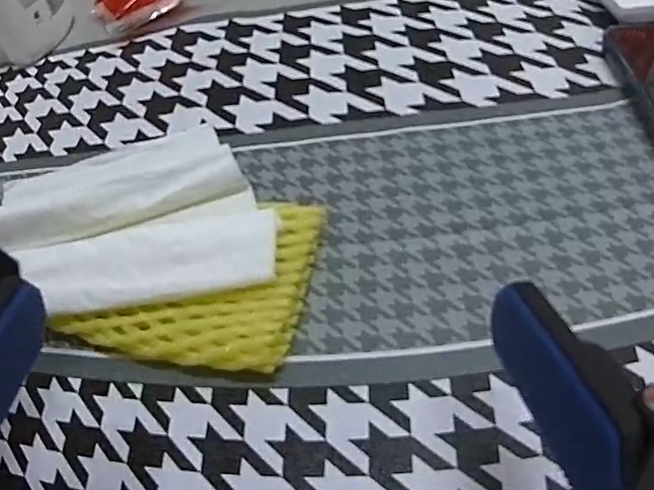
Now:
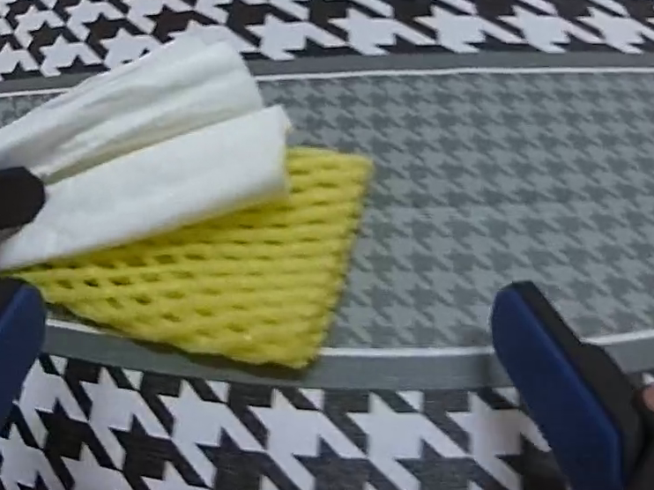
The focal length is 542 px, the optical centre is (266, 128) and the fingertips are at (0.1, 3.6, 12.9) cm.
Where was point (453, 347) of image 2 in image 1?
[394, 350]
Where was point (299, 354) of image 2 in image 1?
[268, 361]
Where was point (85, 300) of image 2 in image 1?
[97, 330]
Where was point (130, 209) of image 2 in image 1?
[145, 280]
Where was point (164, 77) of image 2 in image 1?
[163, 164]
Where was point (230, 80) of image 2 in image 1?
[219, 165]
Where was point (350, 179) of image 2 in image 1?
[307, 225]
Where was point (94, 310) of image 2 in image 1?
[104, 337]
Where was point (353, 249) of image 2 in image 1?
[310, 279]
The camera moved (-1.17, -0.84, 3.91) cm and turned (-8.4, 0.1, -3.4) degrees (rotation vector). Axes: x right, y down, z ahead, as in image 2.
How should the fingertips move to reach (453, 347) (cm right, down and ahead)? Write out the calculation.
Same point in image 1: (394, 350)
Lens distortion: large, but it has little effect on this depth
Without the rotation = (394, 350) rotated by (8.4, -0.1, 3.4) degrees = (376, 269)
Shift in y = 269 - 347 = -78 px
Pixels from centre = 269 - 128 = 141 px
Depth = (focal length · move down - pixels from centre · move ahead) / shift = (542 · (-0.84) - 141 · 3.91) / (-78) = (-455.28 - 551.31) / (-78) = -1006.59 / (-78) = 12.9 cm
Right of the camera ≈ 4.9 cm
Down from the camera ≈ 5.8 cm
Offset = (right, down, depth) - fingertips = (4.9, 5.8, 12.9) - (0.1, 3.6, 12.9) = (4.8, 2.2, 0.0) cm
Would the fingertips close on that exact spot? no
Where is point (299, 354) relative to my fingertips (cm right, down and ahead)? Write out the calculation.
Same point in image 1: (268, 361)
Lens distortion: large, but it has little effect on this depth
Without the rotation = (268, 361) rotated by (8.4, -0.1, 3.4) degrees = (256, 272)
Shift in y = 272 - 354 = -82 px
Pixels from centre = 272 - 128 = 144 px
Depth = (focal length · move down - pixels from centre · move ahead) / shift = (542 · (-0.84) - 144 · 3.91) / (-82) = (-455.28 - 563.04) / (-82) = -1018.32 / (-82) = 12.4 cm
Right of the camera ≈ 0.8 cm
Down from the camera ≈ 5.5 cm
Offset = (right, down, depth) - fingertips = (0.8, 5.5, 12.4) - (0.1, 3.6, 12.9) = (0.7, 1.9, -0.5) cm
Would the fingertips close on that exact spot? maybe
